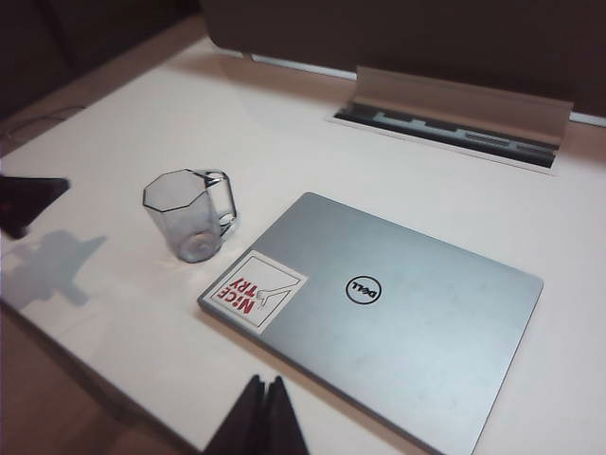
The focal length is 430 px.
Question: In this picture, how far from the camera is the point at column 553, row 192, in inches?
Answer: 23.5in.

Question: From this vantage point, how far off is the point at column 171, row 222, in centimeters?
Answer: 51.4cm.

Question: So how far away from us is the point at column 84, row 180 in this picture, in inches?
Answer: 29.3in.

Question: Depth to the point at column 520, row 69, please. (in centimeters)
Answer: 67.8cm.

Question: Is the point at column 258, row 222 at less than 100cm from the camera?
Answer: Yes.

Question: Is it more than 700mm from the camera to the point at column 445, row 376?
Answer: No.

